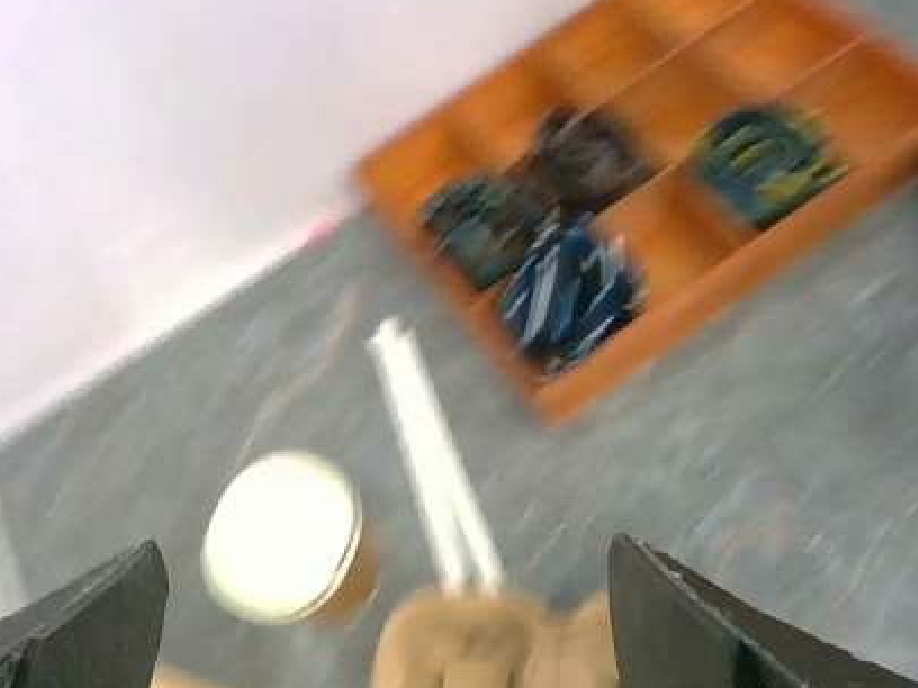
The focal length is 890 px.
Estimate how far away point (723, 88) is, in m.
0.65
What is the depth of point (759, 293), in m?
0.61
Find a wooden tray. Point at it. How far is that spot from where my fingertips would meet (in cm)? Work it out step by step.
Where the fingertips would meet: at (383, 558), depth ≈ 14.9 cm
Wooden tray: at (712, 30), depth ≈ 65.7 cm
Forward = object depth - fingertip depth = 65.7 - 14.9 = 50.8 cm
Right of the fingertips ≈ 24.1 cm
Down from the fingertips ≈ -33.2 cm
Distance = √(forward² + right² + down²) = √(50.8² + 24.1² + (-33.2)²) = 65.3 cm
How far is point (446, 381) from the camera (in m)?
0.65
